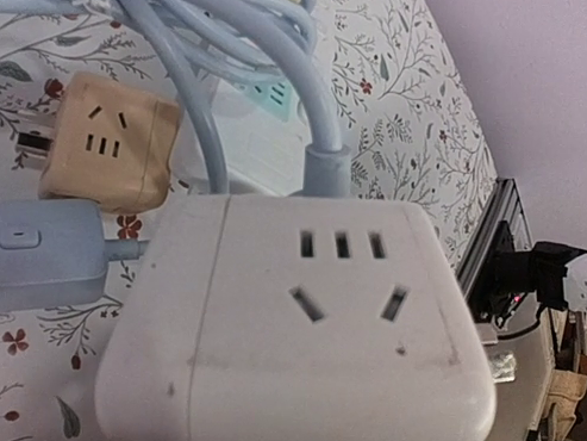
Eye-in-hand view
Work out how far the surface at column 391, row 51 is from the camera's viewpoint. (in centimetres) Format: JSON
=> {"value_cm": 43.9}
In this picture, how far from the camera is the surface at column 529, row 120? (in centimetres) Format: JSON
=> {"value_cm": 60.0}
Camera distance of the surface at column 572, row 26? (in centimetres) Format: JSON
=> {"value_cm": 46.6}
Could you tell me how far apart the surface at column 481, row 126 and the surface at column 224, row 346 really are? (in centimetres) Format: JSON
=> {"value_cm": 72.5}
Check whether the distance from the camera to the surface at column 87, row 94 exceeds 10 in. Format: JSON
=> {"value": false}
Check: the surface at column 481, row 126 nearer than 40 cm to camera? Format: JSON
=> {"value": false}
